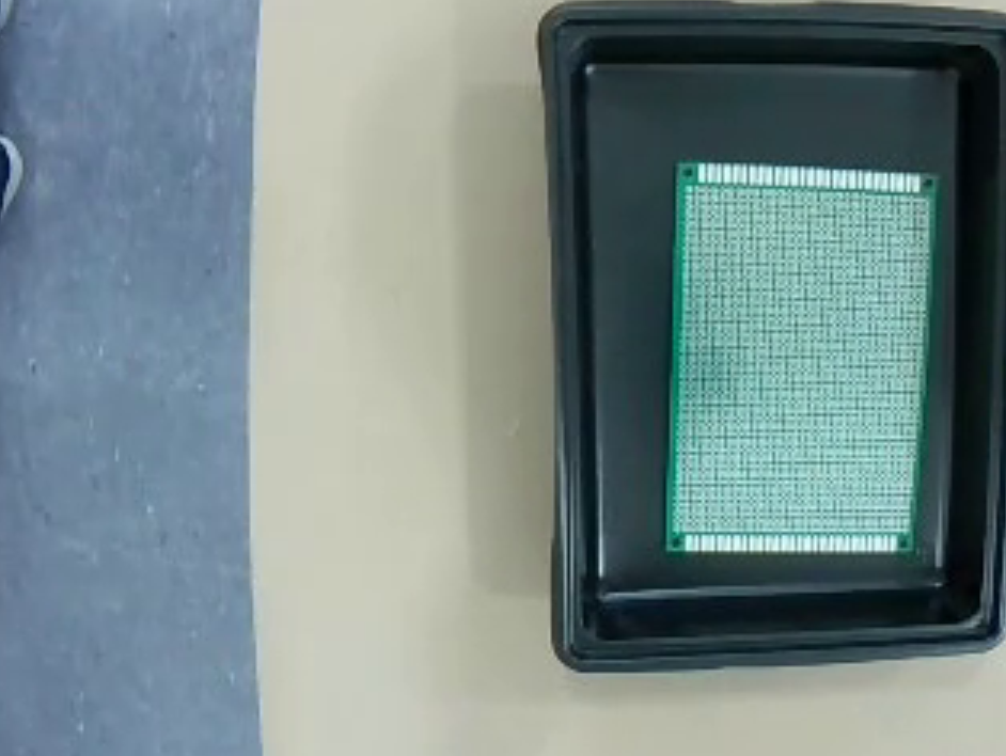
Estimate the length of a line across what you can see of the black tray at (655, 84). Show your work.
Physical size ≈ 18.9 cm
Edges: (784, 8), (784, 661)
Size in the image = 661 - 8 = 653 px
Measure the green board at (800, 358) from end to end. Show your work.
Physical size ≈ 11.9 cm
Edges: (795, 552), (806, 168)
Size in the image = √((806 - 795)² + (552 - 168)²) = 384 px
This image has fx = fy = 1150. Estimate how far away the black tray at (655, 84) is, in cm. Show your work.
Depth = focal length × physical size / size in the image = 1150 × 18.9 / 653 = 33.3 cm
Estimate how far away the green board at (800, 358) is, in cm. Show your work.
Depth = focal length × physical size / size in the image = 1150 × 11.9 / 384 = 35.6 cm
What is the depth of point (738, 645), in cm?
33.8
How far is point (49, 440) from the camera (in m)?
1.224
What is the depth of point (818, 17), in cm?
29.6
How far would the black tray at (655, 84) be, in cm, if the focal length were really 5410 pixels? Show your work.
Depth = focal length × physical size / size in the image = 5410 × 18.9 / 653 = 156.6 cm
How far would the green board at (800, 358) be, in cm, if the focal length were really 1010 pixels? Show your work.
Depth = focal length × physical size / size in the image = 1010 × 11.9 / 384 = 31.3 cm
